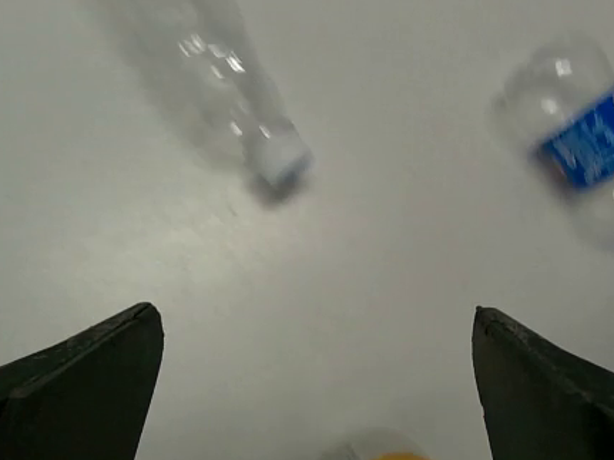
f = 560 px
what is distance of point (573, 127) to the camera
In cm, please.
Measured from the camera, point (573, 127) is 32.8 centimetres away.

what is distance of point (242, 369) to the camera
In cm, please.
Measured from the camera, point (242, 369) is 32.1 centimetres away.

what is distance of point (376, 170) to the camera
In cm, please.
Measured from the camera, point (376, 170) is 35.5 centimetres away.

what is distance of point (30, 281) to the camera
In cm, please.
Measured from the camera, point (30, 281) is 31.6 centimetres away.

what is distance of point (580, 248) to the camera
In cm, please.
Measured from the camera, point (580, 248) is 36.4 centimetres away.

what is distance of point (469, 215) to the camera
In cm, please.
Measured from the camera, point (469, 215) is 35.8 centimetres away.

